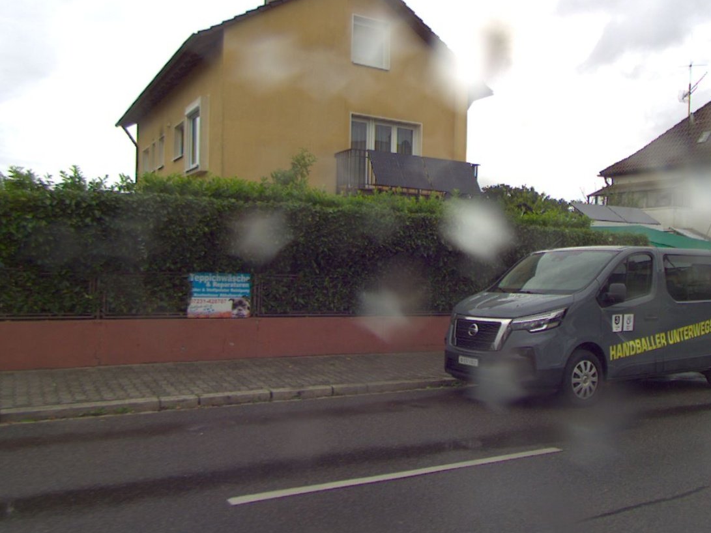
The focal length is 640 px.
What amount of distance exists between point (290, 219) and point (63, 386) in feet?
12.8

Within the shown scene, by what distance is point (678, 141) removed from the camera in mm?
30980

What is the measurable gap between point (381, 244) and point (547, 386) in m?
4.12

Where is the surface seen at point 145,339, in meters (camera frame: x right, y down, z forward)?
(-2.95, 1.00, 9.14)

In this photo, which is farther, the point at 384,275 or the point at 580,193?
the point at 580,193

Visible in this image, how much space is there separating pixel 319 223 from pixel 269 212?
83 cm

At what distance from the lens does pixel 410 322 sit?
37.0 feet

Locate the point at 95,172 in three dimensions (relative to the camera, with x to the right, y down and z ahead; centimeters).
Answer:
(-374, -130, 941)

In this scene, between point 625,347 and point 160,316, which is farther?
point 160,316

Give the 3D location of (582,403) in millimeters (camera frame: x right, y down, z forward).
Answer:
(2736, 1585, 7599)

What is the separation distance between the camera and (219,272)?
979cm

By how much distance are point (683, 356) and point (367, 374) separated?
4.30 m

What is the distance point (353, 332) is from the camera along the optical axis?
35.1 ft

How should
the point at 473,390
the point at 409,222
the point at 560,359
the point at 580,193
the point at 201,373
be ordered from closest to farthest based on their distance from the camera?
the point at 560,359, the point at 473,390, the point at 201,373, the point at 409,222, the point at 580,193

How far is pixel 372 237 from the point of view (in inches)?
418

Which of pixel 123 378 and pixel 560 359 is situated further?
pixel 123 378

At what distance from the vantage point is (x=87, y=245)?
28.5ft

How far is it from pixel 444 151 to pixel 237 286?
11.7 meters

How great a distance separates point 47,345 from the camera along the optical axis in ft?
28.2

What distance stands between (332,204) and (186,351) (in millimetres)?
3156

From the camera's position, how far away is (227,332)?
383 inches

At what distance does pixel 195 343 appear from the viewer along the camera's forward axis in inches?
373

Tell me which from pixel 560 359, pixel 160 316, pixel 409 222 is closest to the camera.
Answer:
pixel 560 359
